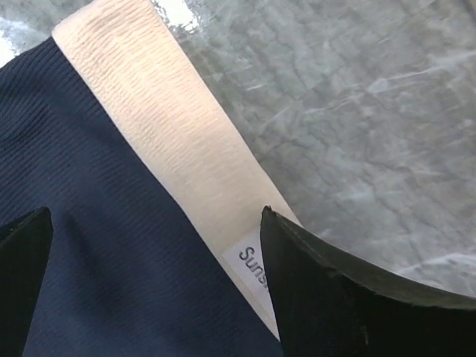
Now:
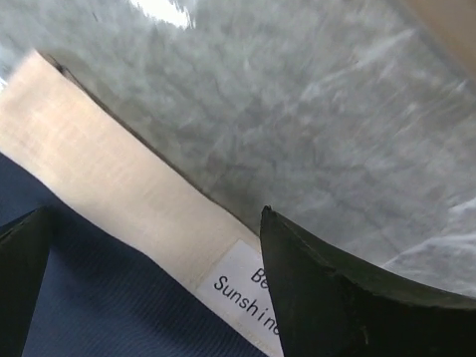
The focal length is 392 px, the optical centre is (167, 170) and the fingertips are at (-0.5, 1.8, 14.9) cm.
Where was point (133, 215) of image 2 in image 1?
[181, 161]
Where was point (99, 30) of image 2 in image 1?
out of view
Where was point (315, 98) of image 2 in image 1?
[381, 92]
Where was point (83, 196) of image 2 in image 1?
[139, 129]
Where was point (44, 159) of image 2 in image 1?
[112, 83]
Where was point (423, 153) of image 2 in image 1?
[467, 169]
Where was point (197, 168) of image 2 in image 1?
[253, 133]
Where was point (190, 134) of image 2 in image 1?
[256, 99]
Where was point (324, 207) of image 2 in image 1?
[362, 200]
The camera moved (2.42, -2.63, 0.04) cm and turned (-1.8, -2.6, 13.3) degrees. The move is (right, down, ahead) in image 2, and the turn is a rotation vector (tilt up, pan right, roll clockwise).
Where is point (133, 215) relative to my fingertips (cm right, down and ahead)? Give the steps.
Same point in image 1: (181, 161)
Lens distortion: small
With the camera's turn undone = (181, 161) rotated by (1.8, 2.6, -13.3) degrees = (195, 144)
Disparity in y = 144 - 215 = -71 px
Pixels from centre = 144 - 170 = -26 px
Depth = (focal length * move down - pixels from centre * move ahead) / disparity = (392 * (-2.63) - (-26) * 0.04) / (-71) = (-1030.96 - (-1.04)) / (-71) = -1029.92 / (-71) = 14.5 cm
Right of the camera = (x - centre x) * depth / focal length = (133 - 167) * 14.5 / 392 = -1.3 cm
Down from the camera = (y - centre y) * depth / focal length = (215 - 170) * 14.5 / 392 = 1.7 cm
From the fingertips = (right, down, depth) - fingertips = (-1.3, 1.7, 14.5) - (-0.5, 1.8, 14.9) = (-0.8, -0.1, -0.4) cm
Between the fingers? yes
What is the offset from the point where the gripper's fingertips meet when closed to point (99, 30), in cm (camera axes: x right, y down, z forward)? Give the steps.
Same point in image 1: out of view, so can't triangulate
Depth by eye: about 14.0 cm
Right of the camera = (x - centre x) * depth / focal length = (99 - 167) * 14.0 / 392 = -2.4 cm
Down from the camera = (y - centre y) * depth / focal length = (30 - 170) * 14.0 / 392 = -5.0 cm
From the fingertips = (right, down, depth) - fingertips = (-2.4, -5.0, 14.0) - (-0.5, 1.8, 14.9) = (-1.9, -6.8, -0.9) cm
Between the fingers? no
